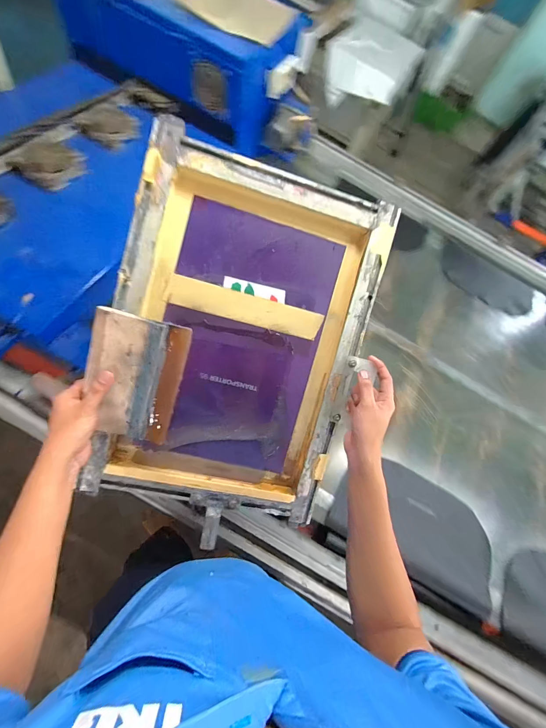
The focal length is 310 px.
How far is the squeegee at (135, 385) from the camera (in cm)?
45.0
